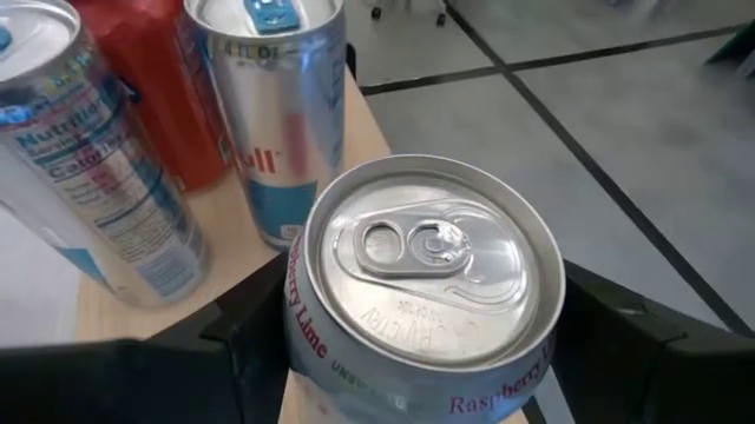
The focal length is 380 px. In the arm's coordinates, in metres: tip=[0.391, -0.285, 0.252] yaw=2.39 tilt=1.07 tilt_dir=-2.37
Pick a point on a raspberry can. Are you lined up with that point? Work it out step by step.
Raspberry can: pixel (424, 283)
Where the gripper would land if lowered vertically: (413, 275)
Gap right in the image ≈ -0.003 m
Gap up in the image ≈ -0.016 m
Image right, in the arm's axes = (cos(yaw), sin(yaw)) = (cos(2.39), sin(2.39)) = (-0.731, 0.683)
Image up, in the arm's axes = (-sin(yaw), cos(yaw)) = (-0.683, -0.731)
Move = gap right × image right + gap up × image up = -0.003 × (-0.731, 0.683) + (-0.016) × (-0.683, -0.731) = (0.013, 0.010) m
New position = tip + move = (0.391, -0.285) + (0.013, 0.010) = (0.404, -0.275) m
Distance to move = √(0.013² + 0.010²) = 0.016 m
Lined up (within 0.02 m)? 0.016 < 0.02, so yes
